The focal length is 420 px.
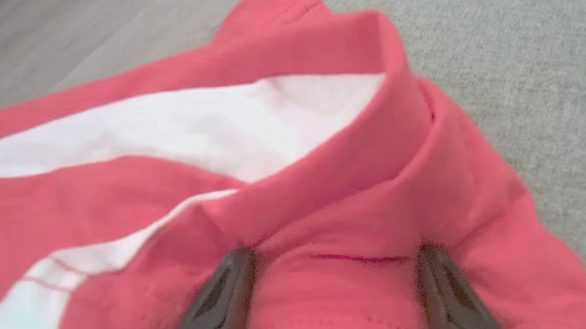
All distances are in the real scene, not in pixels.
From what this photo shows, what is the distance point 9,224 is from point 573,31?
188mm

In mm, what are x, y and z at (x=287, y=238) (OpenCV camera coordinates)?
(-1, 18, 101)

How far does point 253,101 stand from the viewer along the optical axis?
5.03 inches

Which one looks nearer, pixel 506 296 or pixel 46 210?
pixel 506 296

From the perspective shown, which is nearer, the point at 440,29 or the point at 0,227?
the point at 0,227

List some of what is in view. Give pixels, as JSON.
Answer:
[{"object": "garment", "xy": [317, 147]}]

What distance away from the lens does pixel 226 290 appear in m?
0.09

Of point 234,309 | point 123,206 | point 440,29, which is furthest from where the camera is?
point 440,29

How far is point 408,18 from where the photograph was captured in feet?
0.58

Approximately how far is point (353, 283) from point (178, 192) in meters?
0.05

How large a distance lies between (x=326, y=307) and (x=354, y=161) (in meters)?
0.03

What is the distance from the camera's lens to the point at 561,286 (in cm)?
8.2

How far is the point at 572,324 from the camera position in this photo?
0.246 ft

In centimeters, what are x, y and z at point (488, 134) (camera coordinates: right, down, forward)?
(5.8, -0.9, 12.1)

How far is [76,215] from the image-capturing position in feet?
0.38

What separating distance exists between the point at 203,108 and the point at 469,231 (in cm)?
8.4

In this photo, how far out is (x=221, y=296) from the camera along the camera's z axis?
0.09 m

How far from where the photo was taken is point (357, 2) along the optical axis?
198mm
